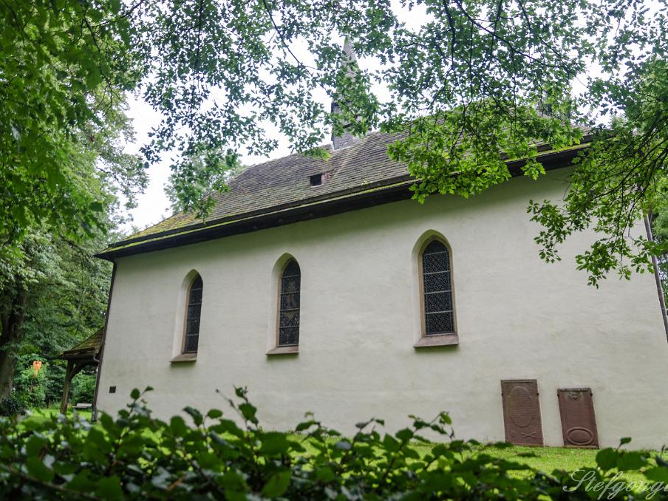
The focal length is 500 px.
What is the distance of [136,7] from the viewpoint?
6.09 m

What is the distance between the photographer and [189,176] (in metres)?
7.59

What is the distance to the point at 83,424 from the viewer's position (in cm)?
178

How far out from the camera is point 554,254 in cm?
704

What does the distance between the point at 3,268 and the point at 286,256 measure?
8.97 metres

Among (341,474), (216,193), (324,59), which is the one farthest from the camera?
(216,193)

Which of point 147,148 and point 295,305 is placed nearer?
point 147,148

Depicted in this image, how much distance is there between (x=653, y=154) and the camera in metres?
5.23

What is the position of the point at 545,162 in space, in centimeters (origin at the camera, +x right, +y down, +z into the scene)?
(392, -162, 921)

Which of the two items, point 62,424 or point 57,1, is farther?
point 57,1

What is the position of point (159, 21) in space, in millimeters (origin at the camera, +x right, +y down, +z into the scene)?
(-2297, -3018, 6573)

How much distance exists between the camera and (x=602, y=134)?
5.19 metres

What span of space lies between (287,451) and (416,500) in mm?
420

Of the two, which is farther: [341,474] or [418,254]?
[418,254]

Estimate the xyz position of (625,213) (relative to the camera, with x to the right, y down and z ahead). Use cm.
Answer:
(339, -43, 579)

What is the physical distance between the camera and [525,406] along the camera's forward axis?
27.4ft

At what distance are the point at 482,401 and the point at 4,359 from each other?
16470mm

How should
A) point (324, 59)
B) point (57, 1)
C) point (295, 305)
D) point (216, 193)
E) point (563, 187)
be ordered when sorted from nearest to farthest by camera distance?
point (57, 1)
point (324, 59)
point (563, 187)
point (295, 305)
point (216, 193)

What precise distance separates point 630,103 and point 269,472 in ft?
16.4

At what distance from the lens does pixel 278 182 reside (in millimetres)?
14187

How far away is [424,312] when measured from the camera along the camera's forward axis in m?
9.97

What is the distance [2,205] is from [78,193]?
68 cm

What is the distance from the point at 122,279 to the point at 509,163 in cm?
1097
